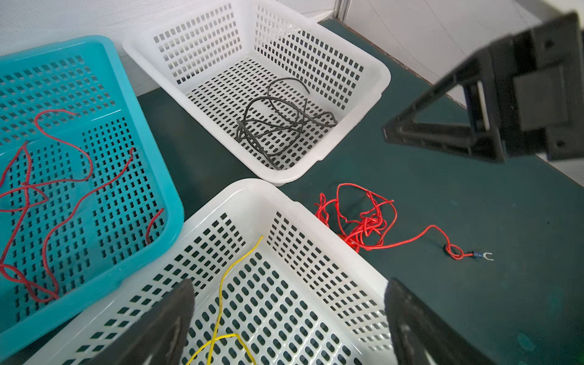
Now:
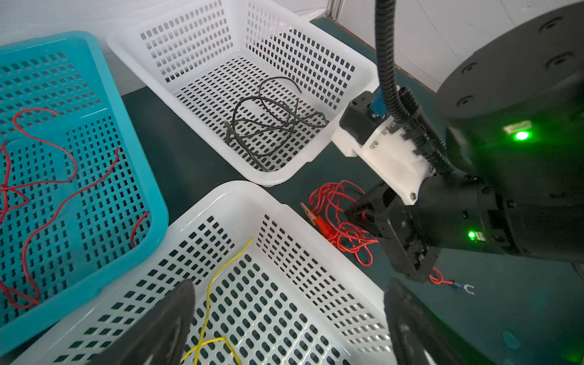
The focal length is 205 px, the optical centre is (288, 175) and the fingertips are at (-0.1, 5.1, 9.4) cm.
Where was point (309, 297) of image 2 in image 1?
[320, 294]
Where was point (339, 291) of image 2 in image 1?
[351, 288]
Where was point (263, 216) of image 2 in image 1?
[275, 214]
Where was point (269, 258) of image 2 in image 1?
[279, 256]
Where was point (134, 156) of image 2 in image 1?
[150, 155]
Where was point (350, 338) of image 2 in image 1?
[361, 337]
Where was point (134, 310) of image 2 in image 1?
[150, 304]
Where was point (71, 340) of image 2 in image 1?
[93, 331]
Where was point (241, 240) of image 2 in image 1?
[252, 238]
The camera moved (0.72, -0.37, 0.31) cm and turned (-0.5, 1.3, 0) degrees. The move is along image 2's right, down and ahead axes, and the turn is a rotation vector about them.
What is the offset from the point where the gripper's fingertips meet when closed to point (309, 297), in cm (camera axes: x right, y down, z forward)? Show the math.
Same point in image 1: (320, 294)
Lens distortion: small
Without the rotation = (320, 294) rotated by (0.5, -1.3, 0) degrees = (315, 291)
Disparity in x = 315 - 309 = 6 px, too small to triangulate
Depth by eye ≈ 23.9 cm
Right of the camera ≈ 2.5 cm
Down from the camera ≈ 13.3 cm
Offset = (right, down, depth) - fingertips = (2.5, 13.3, 23.9) - (-0.1, 5.1, 9.4) = (2.6, 8.2, 14.5) cm
If I closed now, would that point be between the fingertips? no
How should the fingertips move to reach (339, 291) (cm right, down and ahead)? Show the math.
Same point in image 1: (351, 288)
Lens distortion: small
Without the rotation = (351, 288) rotated by (0.5, -1.3, 0) degrees = (346, 285)
Disparity in x = 346 - 339 = 7 px, too small to triangulate
Depth by eye ≈ 19.1 cm
Right of the camera ≈ 4.8 cm
Down from the camera ≈ 10.2 cm
Offset = (right, down, depth) - fingertips = (4.8, 10.2, 19.1) - (-0.1, 5.1, 9.4) = (4.9, 5.1, 9.7) cm
If I closed now, would that point be between the fingertips? no
